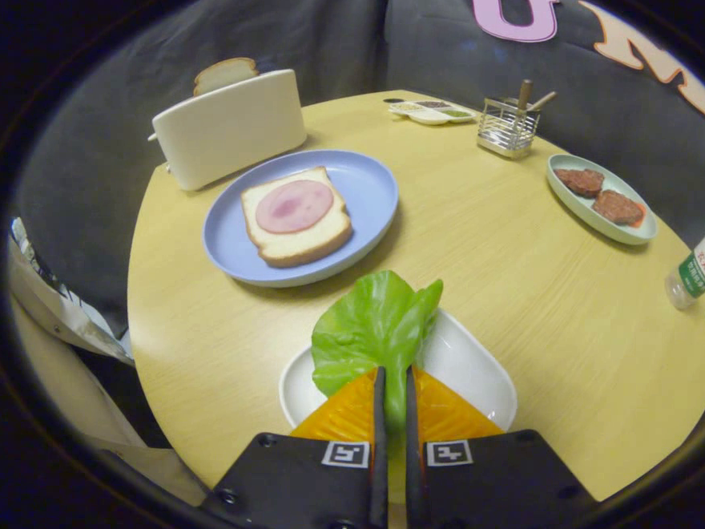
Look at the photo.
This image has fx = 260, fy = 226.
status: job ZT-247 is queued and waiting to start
**Would the plate located at x=368, y=190 be more than 5 in from the camera in this shot?**
Yep

**Where along the depth axis is the greens located at x=372, y=334, counting from the camera? Report lengths in inches.**
~5.9 in

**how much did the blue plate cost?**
can't tell from a photo

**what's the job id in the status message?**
ZT-247

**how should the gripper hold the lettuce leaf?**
grip it gently near the stem so the leaf doesn't tear or get crushed.

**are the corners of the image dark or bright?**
they're dark, with a rounded fisheye-style border around the view.

**I want to know how far the toaster located at x=231, y=127 is from the camera. Report lengths in inches.**
~11.6 in

**Determine the distance from the plate located at x=368, y=190 to the greens located at x=372, y=334. Report lengths in inches.**
~7.5 in

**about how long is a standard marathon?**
about 42.2 km

